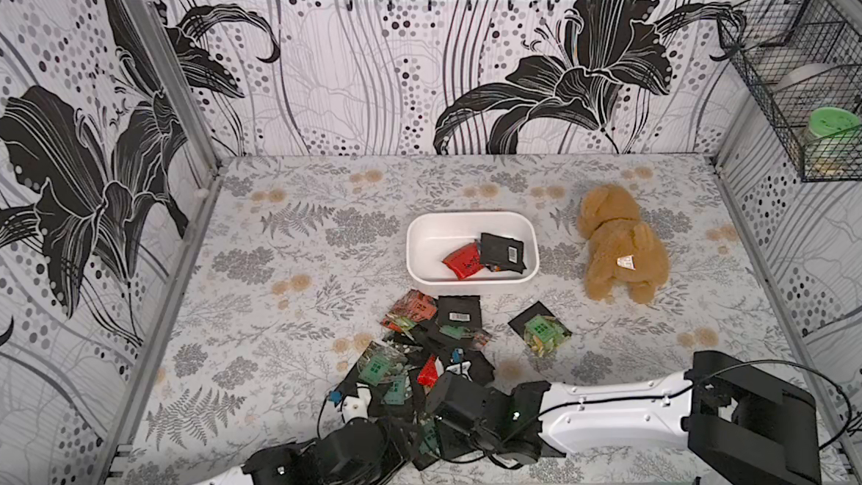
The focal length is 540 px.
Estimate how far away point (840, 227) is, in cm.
91.0
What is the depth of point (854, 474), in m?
0.84
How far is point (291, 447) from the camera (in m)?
0.66
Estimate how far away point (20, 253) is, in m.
0.71
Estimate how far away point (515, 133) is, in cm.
123.0
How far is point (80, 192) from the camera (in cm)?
82.2
